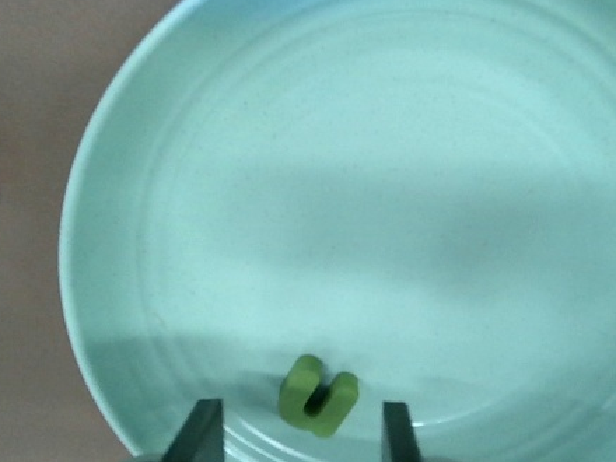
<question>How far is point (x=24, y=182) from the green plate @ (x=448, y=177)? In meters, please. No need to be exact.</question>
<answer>About 0.13 m</answer>
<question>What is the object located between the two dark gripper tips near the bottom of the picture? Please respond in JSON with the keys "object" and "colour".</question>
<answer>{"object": "small U-shaped piece", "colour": "green"}</answer>
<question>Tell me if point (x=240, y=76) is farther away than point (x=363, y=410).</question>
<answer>No</answer>
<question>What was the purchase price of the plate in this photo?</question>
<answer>The purchase price of the plate cannot be determined from the photo.</answer>
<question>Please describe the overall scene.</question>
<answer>A pale turquoise plate rests on a brownish surface and fills most of the view. A small green U-shaped object lies on the plate, near its lower part. The dark tips of a gripper are visible at the bottom edge of the picture.</answer>
